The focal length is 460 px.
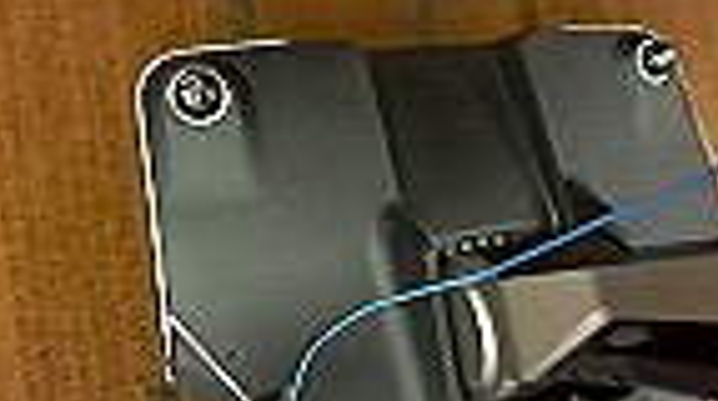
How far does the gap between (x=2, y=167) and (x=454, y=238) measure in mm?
609

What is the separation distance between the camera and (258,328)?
15.28 inches

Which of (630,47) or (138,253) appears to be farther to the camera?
(138,253)

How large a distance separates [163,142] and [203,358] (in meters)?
0.193

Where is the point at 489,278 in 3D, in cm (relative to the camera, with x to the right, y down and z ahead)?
(9.8, 5.8, 34.0)

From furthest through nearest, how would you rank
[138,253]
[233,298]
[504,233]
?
[138,253]
[504,233]
[233,298]

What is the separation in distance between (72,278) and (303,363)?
42.6 cm

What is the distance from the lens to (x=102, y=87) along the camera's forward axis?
2.182ft

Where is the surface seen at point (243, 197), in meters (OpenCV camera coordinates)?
(-0.105, -0.002, 0.414)

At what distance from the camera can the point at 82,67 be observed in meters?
0.662

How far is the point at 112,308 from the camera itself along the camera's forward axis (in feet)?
2.069

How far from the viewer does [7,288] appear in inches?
23.73

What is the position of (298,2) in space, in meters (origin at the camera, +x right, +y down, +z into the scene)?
(-0.100, -0.328, 0.766)

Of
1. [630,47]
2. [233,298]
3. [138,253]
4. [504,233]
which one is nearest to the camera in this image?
[233,298]

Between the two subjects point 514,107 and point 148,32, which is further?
point 148,32

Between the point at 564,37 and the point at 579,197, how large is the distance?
7.76 inches

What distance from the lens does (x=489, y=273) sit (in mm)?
332

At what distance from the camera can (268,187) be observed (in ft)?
1.382

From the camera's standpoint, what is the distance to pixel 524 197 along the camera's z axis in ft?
1.662

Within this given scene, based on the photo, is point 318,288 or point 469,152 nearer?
point 318,288

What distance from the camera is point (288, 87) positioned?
450 millimetres

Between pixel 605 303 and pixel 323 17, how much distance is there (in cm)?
66.0

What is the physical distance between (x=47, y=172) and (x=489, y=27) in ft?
2.524
